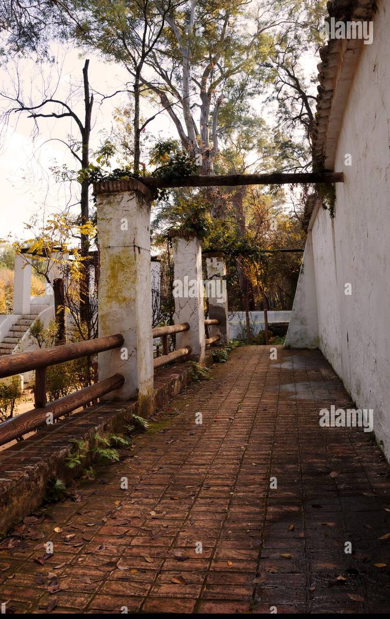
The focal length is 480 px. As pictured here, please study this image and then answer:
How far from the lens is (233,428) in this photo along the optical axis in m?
5.28

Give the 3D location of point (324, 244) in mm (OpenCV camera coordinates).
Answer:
(2555, -1285, 9367)

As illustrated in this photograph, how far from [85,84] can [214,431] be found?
11.6 meters

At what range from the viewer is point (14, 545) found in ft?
9.20

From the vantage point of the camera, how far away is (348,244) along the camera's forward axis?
19.4 feet

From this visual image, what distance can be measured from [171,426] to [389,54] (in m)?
4.17

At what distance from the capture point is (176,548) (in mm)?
2701

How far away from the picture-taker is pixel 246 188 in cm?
2463

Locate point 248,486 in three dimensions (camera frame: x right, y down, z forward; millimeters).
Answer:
(404, 1342, 3585)

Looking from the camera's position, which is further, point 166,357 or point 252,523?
point 166,357

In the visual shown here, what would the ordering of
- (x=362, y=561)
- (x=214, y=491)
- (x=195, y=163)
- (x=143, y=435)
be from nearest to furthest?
(x=362, y=561)
(x=214, y=491)
(x=143, y=435)
(x=195, y=163)

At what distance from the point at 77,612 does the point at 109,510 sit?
45.4 inches

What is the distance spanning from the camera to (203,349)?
9.81m

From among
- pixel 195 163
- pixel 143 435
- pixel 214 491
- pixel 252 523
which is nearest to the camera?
pixel 252 523

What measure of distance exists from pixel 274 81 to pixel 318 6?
289cm

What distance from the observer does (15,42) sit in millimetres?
8148

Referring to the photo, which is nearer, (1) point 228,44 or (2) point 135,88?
(2) point 135,88

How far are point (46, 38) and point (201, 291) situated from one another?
5552mm

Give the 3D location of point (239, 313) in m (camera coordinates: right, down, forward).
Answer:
(1.73, 0.16, 18.69)

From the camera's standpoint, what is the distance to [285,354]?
1184cm

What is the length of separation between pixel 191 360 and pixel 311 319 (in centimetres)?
484

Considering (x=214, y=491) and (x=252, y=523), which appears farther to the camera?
(x=214, y=491)

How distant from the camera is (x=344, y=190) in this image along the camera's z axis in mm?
5957
